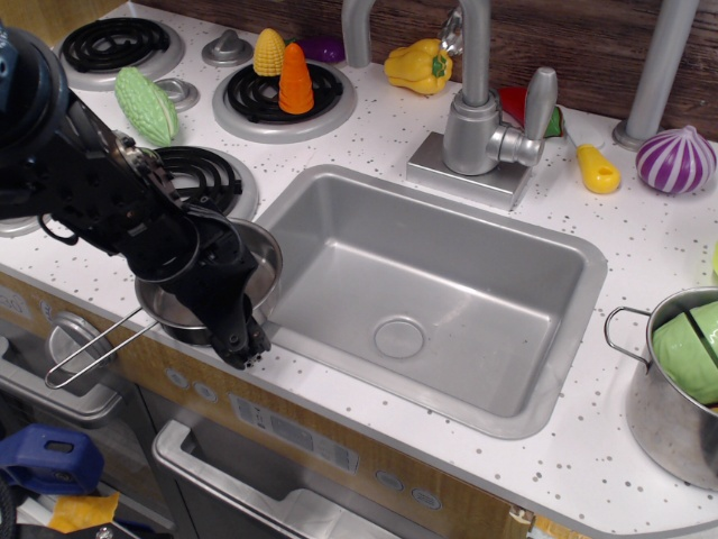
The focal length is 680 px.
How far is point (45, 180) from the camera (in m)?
0.250
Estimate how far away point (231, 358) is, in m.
0.398
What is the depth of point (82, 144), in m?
0.256
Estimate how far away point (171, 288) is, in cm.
36.0
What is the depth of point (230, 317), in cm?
37.8
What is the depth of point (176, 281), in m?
0.358
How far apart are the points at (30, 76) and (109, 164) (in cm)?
5.3
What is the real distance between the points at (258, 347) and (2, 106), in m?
0.245
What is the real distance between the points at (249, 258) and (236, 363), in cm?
6.8
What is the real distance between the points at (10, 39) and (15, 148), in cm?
3.3
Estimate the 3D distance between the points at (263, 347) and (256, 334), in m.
0.037
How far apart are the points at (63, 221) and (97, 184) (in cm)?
3.6
